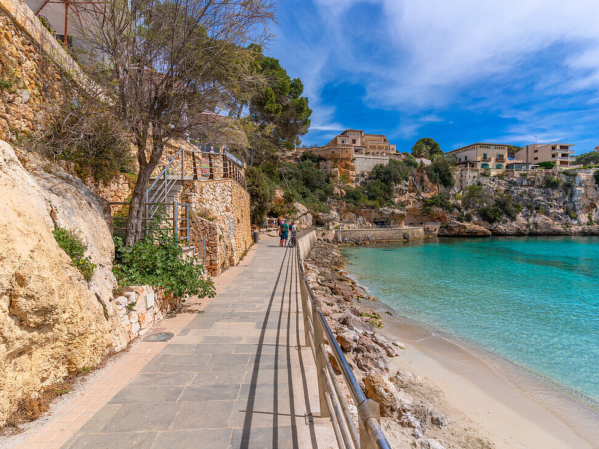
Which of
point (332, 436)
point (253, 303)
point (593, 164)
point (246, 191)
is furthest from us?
point (593, 164)

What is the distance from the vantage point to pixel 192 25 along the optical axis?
6.44 m

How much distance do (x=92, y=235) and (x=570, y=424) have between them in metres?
10.1

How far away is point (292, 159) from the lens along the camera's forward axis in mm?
54258

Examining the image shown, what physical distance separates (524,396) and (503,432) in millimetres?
1955

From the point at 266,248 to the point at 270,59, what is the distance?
19.8 meters

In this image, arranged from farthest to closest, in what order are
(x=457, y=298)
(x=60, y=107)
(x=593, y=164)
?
1. (x=593, y=164)
2. (x=457, y=298)
3. (x=60, y=107)

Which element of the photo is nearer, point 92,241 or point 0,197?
point 0,197

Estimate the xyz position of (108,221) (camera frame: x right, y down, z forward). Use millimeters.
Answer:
(-3725, -66, 6142)

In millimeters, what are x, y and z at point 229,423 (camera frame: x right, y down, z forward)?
(-704, 2033, 3134)

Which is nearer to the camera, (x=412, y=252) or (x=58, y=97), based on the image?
(x=58, y=97)

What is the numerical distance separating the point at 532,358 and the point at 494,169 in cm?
6941

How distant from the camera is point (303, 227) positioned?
121 feet

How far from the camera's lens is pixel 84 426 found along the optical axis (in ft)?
10.2

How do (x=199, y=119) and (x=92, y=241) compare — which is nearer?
(x=92, y=241)

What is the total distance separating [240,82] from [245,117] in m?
0.98

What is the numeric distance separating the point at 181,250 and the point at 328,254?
20.7 metres

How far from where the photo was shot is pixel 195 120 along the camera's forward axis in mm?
6894

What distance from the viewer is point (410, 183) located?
55963 millimetres

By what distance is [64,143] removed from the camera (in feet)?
20.2

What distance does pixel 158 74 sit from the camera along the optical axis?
6.44 m

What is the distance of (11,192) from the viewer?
354 centimetres

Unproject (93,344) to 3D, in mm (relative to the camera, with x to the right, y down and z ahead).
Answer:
(-2760, 1608, 4222)
